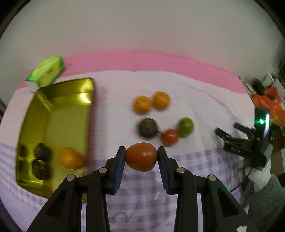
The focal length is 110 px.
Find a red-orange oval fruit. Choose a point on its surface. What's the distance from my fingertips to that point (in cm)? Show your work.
Where the fingertips would meet: pixel (141, 150), depth ~ 13.1 cm
Red-orange oval fruit: pixel (140, 156), depth ~ 10.2 cm
Ahead = object depth - fingertip depth = 10.2 - 13.1 = -2.9 cm
Right of the fingertips ~ -0.1 cm
Down from the fingertips ~ -0.1 cm
Total distance = sqrt(ahead**2 + right**2 + down**2) = sqrt((-2.9)**2 + (-0.1)**2 + (-0.1)**2) = 2.9 cm
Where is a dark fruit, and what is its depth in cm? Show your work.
Location: (147, 128)
Edge pixels: (138, 132), (157, 124)
Span in pixels = sqrt((157 - 138)**2 + (132 - 124)**2) = 21 px
Physical span ~ 3.7 cm
Distance from the camera = focal length * physical span / span in pixels = 110 * 3.7 / 21 = 19.4 cm
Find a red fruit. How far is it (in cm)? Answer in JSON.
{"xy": [169, 137], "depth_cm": 18.8}
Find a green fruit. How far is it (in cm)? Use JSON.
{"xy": [185, 126], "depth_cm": 19.8}
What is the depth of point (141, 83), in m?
0.28
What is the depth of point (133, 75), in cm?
29.6
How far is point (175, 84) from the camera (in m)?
0.30
